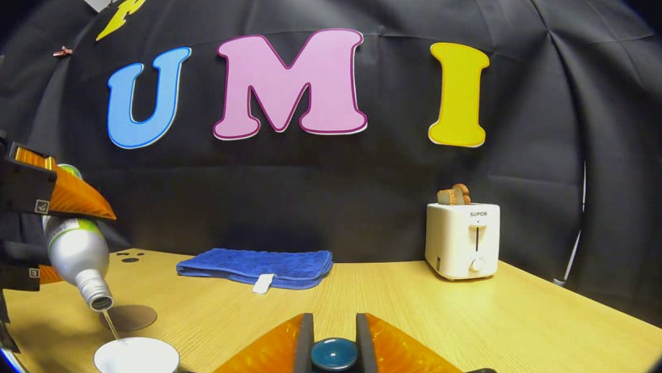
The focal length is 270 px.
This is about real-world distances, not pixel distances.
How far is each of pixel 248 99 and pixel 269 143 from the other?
136 millimetres

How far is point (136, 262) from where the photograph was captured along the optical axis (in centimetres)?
56.2

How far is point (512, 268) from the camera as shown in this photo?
1.532ft

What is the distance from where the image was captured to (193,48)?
0.549m

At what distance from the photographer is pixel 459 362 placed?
0.616ft

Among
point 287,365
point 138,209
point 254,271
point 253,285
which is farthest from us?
point 138,209

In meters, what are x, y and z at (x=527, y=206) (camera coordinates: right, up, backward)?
(0.522, -0.050, -0.544)

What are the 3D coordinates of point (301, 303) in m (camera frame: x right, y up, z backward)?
(-0.051, -0.223, -0.396)

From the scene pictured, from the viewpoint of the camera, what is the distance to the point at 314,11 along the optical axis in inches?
21.17

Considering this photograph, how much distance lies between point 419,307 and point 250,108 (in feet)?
1.947

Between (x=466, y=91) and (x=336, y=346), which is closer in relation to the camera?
(x=336, y=346)

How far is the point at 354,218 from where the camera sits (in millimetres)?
634

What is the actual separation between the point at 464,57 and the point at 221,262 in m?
0.841

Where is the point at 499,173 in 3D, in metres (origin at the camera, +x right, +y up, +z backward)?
(0.433, 0.046, -0.569)

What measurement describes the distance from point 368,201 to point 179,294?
0.486 m

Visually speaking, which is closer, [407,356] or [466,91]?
[407,356]

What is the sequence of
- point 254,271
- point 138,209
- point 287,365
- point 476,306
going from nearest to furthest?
point 287,365 → point 476,306 → point 254,271 → point 138,209

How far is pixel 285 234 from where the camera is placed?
0.648 meters

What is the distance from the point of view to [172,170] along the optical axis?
2.007 ft

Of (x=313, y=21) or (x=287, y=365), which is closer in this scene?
(x=287, y=365)

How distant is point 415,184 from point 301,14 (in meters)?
0.588

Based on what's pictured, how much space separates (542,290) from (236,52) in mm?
896

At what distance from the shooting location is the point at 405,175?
609 mm
